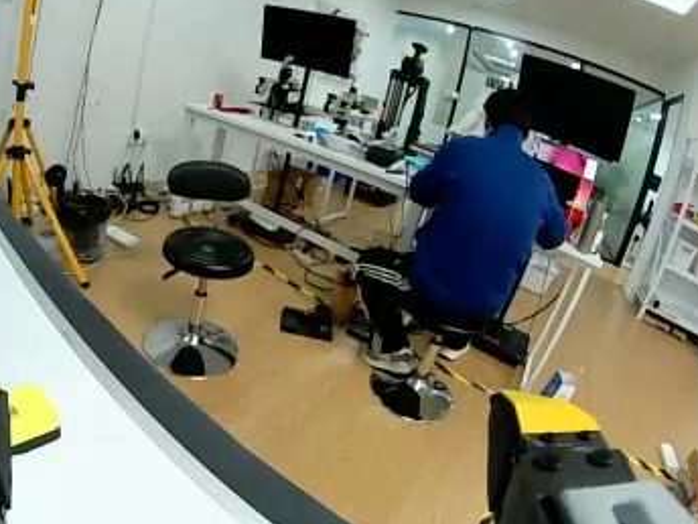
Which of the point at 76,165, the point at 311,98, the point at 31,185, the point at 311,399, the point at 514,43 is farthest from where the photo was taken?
the point at 514,43

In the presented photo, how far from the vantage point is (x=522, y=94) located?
4.615ft

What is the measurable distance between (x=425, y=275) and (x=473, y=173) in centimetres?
37.2

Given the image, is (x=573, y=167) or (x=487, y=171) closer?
(x=487, y=171)

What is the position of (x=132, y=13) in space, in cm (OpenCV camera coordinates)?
(-136.5, -164.7, 220.9)

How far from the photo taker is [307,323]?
1.970 metres

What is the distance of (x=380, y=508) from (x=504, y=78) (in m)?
5.421

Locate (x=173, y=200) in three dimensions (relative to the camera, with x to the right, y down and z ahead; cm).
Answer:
(-115.3, -40.2, 263.3)

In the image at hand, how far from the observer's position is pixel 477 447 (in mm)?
1540

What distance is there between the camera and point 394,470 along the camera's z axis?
4.412 feet

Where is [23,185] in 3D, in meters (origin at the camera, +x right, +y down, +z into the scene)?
(-1.513, -0.331, 1.559)

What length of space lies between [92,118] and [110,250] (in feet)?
3.362

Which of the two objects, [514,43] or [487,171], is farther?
[514,43]

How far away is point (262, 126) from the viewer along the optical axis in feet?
6.990

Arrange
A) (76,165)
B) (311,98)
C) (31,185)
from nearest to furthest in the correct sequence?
1. (31,185)
2. (76,165)
3. (311,98)

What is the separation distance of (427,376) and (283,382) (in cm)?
62.4

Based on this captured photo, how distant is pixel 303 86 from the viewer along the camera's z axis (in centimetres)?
246.1

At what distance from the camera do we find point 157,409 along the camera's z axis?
0.355m

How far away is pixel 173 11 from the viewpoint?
2.473m

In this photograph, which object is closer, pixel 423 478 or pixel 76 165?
pixel 423 478

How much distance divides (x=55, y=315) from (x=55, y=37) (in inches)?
95.08

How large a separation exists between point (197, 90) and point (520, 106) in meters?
2.560

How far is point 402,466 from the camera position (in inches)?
54.07
